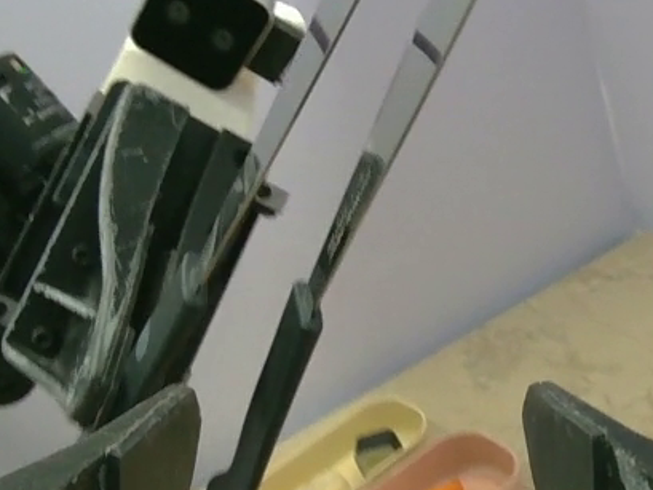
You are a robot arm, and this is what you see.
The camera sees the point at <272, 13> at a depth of 26 centimetres.
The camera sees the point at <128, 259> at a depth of 20 centimetres.
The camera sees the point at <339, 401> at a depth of 83 centimetres.
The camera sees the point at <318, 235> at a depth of 79 centimetres.
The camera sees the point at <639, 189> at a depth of 87 centimetres.
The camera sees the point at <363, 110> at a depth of 78 centimetres.
